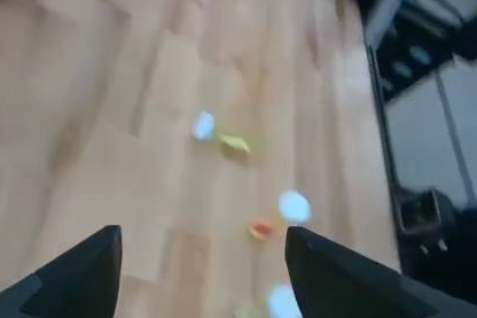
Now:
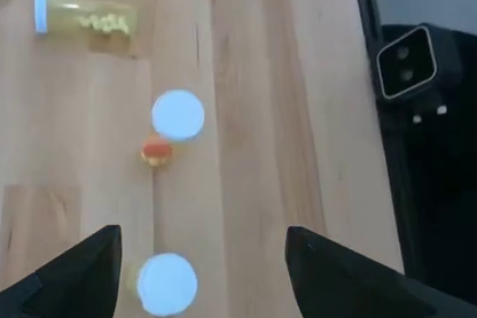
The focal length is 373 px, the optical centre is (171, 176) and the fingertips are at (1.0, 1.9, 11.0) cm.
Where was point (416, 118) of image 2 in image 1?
[425, 251]
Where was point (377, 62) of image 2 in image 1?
[399, 208]
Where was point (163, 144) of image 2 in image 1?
[267, 224]
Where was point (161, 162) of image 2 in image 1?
[262, 236]
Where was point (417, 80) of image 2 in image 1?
[427, 224]
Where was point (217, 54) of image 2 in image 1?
[296, 175]
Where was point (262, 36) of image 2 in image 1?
[324, 171]
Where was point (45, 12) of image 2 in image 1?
[207, 128]
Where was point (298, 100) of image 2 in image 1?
[346, 219]
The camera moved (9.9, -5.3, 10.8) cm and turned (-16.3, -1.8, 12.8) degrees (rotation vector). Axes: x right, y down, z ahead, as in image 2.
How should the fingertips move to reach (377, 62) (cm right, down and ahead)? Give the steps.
Same point in image 1: (399, 208)
Lens distortion: small
With the camera's turn undone = (399, 208) rotated by (16.3, 1.8, -12.8) degrees = (413, 45)
Shift in x = 413 - 377 = 36 px
Pixels from centre = 413 - 171 = 242 px
Depth = (focal length * move right - pixels from centre * move ahead) / shift = (373 * 9.9 - 242 * 10.8) / 36 = (3692.7 - 2613.6) / 36 = 1079.1 / 36 = 30.0 cm
Right of the camera ~ 16.8 cm
Down from the camera ~ -9.3 cm
From the fingertips = (right, down, depth) - fingertips = (16.8, -9.3, 30.0) - (1.0, 1.9, 11.0) = (15.8, -11.2, 19.0) cm
Between the fingers? no
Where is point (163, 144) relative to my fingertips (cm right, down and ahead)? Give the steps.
Same point in image 1: (267, 224)
Lens distortion: small
With the camera's turn undone = (267, 224) rotated by (16.3, 1.8, -12.8) degrees = (277, 94)
Shift in x = 277 - 163 = 114 px
Pixels from centre = 277 - 171 = 106 px
Depth = (focal length * move right - pixels from centre * move ahead) / shift = (373 * 9.9 - 106 * 10.8) / 114 = (3692.7 - 1144.8) / 114 = 2547.9 / 114 = 22.4 cm
Right of the camera = (x - centre x) * depth / focal length = (163 - 171) * 22.4 / 373 = -0.5 cm
Down from the camera = (y - centre y) * depth / focal length = (144 - 176) * 22.4 / 373 = -1.9 cm
From the fingertips = (right, down, depth) - fingertips = (-0.5, -1.9, 22.4) - (1.0, 1.9, 11.0) = (-1.5, -3.8, 11.4) cm
Between the fingers? no
